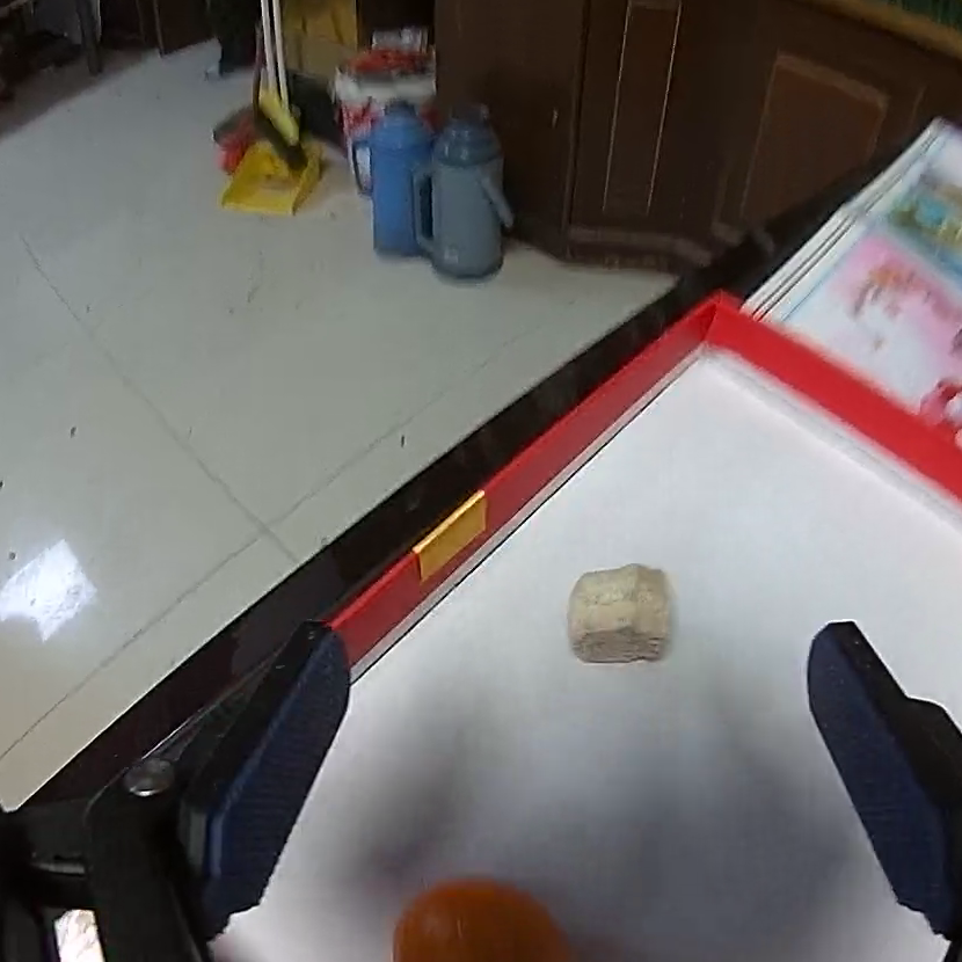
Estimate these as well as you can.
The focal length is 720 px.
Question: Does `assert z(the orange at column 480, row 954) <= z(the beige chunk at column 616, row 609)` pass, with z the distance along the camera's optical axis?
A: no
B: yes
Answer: B

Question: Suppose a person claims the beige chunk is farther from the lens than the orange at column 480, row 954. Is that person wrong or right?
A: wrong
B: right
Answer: B

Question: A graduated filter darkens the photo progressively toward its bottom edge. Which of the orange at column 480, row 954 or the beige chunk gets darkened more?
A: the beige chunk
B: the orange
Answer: B

